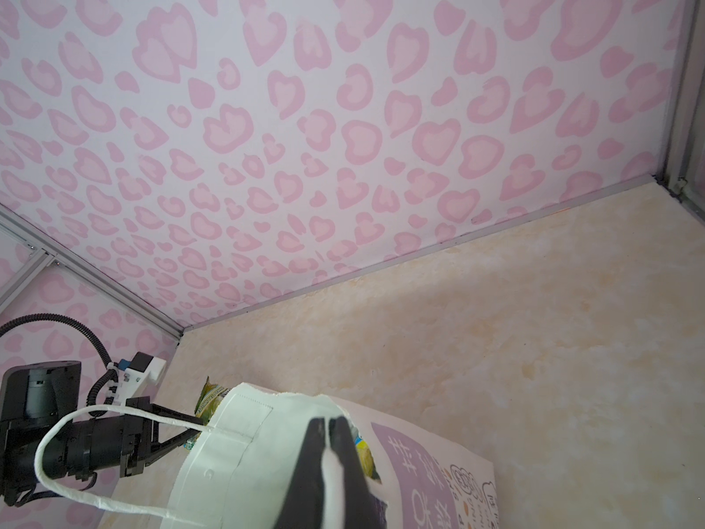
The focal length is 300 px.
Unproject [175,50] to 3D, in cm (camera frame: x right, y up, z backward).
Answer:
(-26.3, 29.8, -41.6)

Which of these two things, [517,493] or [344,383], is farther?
[344,383]

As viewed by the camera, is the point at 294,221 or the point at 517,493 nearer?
the point at 517,493

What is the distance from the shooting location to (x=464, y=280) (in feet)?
1.758

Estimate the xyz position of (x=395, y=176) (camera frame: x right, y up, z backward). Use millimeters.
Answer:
(74, 148, -540)

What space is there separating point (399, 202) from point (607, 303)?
0.329 metres

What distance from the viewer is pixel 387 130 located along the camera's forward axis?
485mm

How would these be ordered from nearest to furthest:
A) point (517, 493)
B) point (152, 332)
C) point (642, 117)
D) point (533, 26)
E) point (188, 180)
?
point (517, 493)
point (533, 26)
point (642, 117)
point (188, 180)
point (152, 332)

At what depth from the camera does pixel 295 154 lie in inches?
20.36

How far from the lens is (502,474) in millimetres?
356

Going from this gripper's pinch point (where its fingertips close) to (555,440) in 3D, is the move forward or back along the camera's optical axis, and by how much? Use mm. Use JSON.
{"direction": "forward", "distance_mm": 263}

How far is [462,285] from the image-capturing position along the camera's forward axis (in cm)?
53.2

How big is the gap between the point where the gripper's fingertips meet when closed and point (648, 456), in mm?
397

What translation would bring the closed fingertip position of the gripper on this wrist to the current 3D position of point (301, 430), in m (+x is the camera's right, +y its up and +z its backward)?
(-0.012, -0.015, -0.030)

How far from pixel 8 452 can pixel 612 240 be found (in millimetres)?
795

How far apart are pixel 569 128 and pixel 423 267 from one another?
296 millimetres

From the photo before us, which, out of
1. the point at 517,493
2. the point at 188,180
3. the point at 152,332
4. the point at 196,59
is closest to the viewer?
the point at 517,493

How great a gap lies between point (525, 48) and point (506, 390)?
41.8 cm

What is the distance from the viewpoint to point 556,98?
0.448 m

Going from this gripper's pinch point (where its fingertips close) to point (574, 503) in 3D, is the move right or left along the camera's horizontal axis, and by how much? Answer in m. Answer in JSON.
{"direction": "right", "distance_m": 0.233}

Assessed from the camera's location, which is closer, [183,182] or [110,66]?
[110,66]

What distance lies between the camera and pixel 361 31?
399 millimetres

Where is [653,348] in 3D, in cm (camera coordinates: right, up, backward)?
(33.9, -8.9, -36.9)

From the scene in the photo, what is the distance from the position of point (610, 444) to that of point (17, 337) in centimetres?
106.1

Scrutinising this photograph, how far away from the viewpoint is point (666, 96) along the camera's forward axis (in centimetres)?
44.5

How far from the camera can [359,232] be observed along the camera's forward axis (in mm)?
630

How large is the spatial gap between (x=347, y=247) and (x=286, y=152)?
234 millimetres
